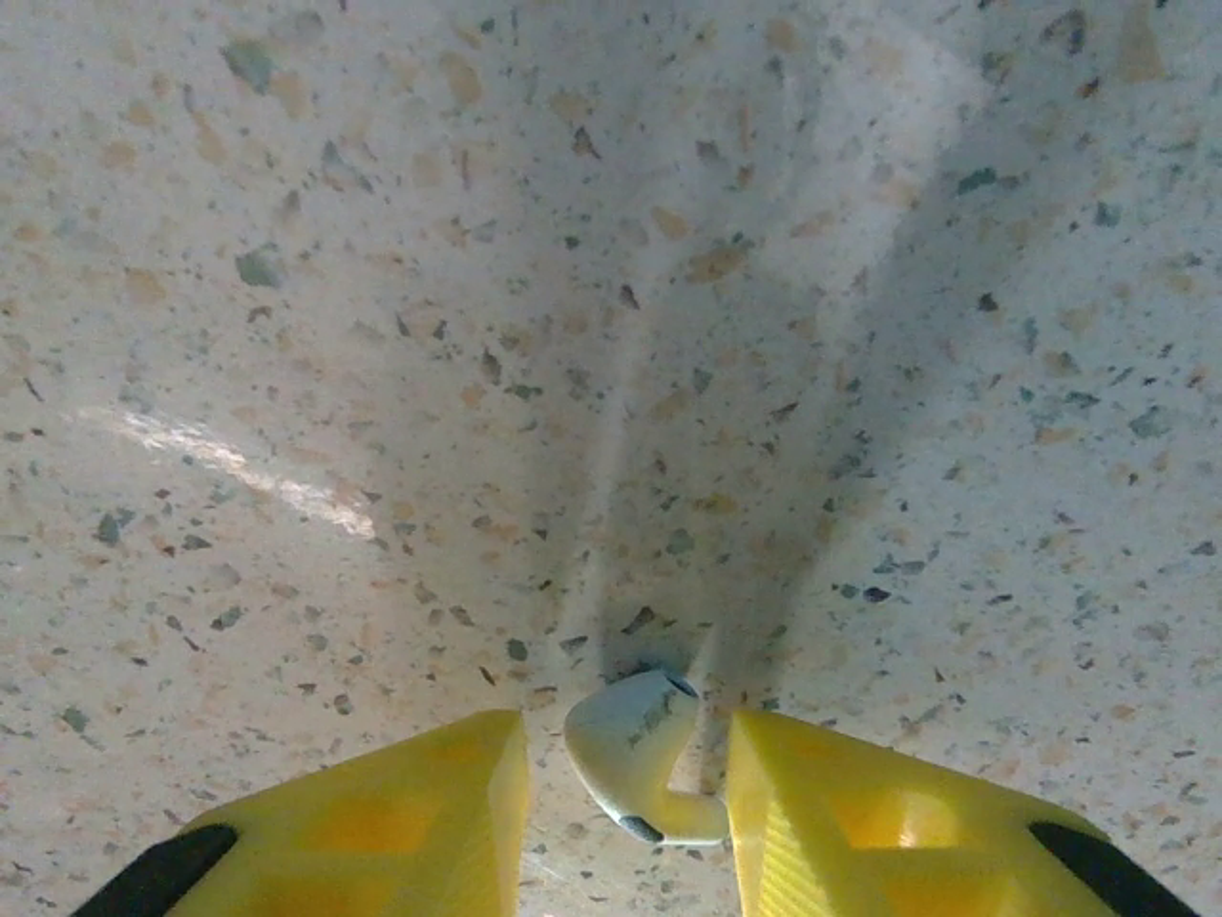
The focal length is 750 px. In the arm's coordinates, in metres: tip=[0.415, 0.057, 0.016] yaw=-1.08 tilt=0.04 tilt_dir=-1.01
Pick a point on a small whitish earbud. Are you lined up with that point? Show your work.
Small whitish earbud: pixel (631, 730)
Spot straight below the gripper: (624, 744)
Error right in the image: about 0.000 m
Error up in the image: about 0.009 m
Image right, in the arm's axes = (cos(yaw), sin(yaw)) = (cos(-1.08), sin(-1.08)) = (0.471, -0.882)
Image up, in the arm's axes = (-sin(yaw), cos(yaw)) = (0.882, 0.471)
Move = error right * image right + error up * image up = 0.000 * (0.471, -0.882) + 0.009 * (0.882, 0.471) = (0.008, 0.004) m
New position = tip + move = (0.415, 0.057) + (0.008, 0.004) = (0.423, 0.061) m
Distance to move = sqrt(0.008^2 + 0.004^2) = 0.009 m
Lined up (within 0.02 m)? 0.009 < 0.02, so yes
